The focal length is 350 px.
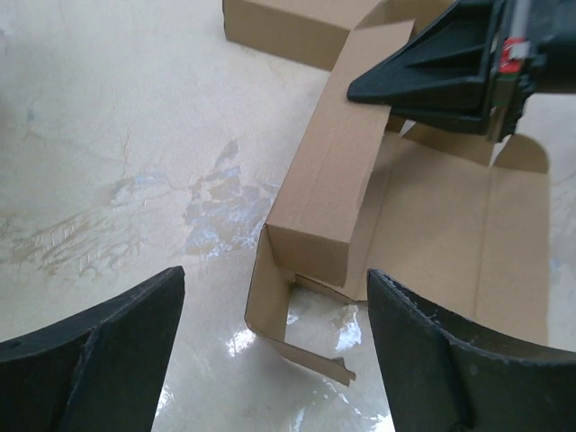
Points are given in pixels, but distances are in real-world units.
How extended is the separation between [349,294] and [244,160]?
0.491 feet

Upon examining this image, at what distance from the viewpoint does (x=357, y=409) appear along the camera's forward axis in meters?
0.23

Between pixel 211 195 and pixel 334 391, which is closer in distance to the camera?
pixel 334 391

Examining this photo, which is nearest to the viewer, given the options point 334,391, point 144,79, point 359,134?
point 359,134

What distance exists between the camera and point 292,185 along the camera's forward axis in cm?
20.1

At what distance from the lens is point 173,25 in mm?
397

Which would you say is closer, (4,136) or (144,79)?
(4,136)

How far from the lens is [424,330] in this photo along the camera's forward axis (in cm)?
8.6

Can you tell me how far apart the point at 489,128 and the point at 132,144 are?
285mm

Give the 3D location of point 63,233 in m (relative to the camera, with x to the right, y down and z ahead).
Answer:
(-0.181, 0.011, 0.273)

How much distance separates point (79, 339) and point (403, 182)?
29.3cm

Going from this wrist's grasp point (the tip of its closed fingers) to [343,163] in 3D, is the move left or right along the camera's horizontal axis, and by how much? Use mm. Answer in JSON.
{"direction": "right", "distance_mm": 37}

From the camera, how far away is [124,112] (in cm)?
33.3

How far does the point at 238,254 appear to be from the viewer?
27.7 cm

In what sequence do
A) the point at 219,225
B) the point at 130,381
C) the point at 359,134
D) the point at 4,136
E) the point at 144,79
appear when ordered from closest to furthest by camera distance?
the point at 130,381
the point at 359,134
the point at 219,225
the point at 4,136
the point at 144,79

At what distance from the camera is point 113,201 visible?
0.29 meters

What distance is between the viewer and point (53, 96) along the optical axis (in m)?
0.34

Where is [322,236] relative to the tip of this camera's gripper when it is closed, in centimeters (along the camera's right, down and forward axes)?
(2.3, -1.5, 3.3)

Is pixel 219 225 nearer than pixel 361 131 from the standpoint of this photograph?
No

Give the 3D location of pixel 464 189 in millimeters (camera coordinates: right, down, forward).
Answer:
(159, -27, 324)

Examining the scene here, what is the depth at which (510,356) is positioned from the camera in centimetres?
6.2

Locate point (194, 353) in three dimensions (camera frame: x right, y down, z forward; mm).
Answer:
(-68, 93, 241)

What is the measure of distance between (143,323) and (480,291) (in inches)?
10.31

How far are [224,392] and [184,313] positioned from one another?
0.202ft

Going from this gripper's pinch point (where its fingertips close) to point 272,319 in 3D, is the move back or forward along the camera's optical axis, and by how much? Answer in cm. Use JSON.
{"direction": "forward", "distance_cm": 7.6}

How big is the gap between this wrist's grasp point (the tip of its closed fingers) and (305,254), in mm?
52

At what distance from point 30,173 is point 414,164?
1.118 feet
